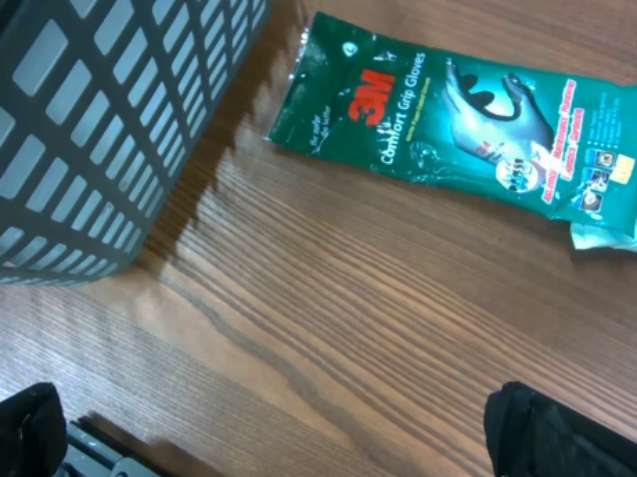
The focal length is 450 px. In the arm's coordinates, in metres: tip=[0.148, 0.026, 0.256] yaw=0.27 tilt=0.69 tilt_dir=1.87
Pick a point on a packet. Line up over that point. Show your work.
Packet: pixel (528, 137)
Going straight down, the gripper lands at: (289, 371)
Offset right in the picture ~ 0.198 m
Offset up in the picture ~ 0.189 m
Picture right, in the arm's axes = (cos(yaw), sin(yaw)) = (cos(0.27), sin(0.27)) = (0.964, 0.267)
Picture up, in the arm's axes = (-sin(yaw), cos(yaw)) = (-0.267, 0.964)
Move = offset right * picture right + offset up * picture up = 0.198 * (0.964, 0.267) + 0.189 * (-0.267, 0.964) = (0.140, 0.235) m
New position = tip + move = (0.148, 0.026) + (0.140, 0.235) = (0.288, 0.261) m
Distance to move = sqrt(0.140**2 + 0.235**2) = 0.274 m
Lined up already (within 0.02 m)? 0.274 >= 0.02, so no
